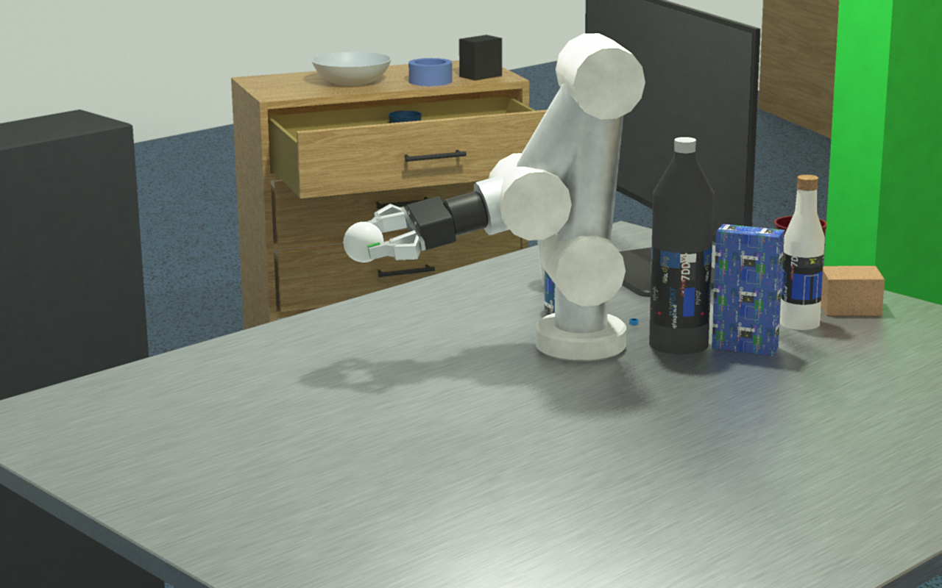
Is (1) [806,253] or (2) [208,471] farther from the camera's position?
(1) [806,253]

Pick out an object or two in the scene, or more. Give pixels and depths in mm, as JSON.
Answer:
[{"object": "bottle", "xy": [681, 255], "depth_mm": 2535}]

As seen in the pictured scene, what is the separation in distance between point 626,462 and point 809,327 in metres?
0.59

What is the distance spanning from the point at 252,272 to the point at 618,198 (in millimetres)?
2435

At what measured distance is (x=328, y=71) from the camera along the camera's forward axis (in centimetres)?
414.9

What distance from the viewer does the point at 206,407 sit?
240.0cm

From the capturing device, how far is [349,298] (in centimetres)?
423.7

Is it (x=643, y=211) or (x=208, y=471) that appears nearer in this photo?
(x=208, y=471)

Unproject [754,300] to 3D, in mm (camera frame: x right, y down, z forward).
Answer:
(410, 9, 2557)

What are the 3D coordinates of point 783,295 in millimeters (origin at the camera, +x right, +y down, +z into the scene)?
(474, 2, 2685)

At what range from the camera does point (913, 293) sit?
13.187 ft

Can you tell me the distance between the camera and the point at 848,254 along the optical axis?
3.93m

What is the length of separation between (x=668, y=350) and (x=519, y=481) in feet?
1.65

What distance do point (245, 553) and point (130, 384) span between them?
57.0 centimetres

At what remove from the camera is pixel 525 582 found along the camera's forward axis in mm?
1914

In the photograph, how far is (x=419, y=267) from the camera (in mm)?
4275

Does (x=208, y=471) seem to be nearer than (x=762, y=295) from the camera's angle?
Yes

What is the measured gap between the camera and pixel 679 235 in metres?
2.53
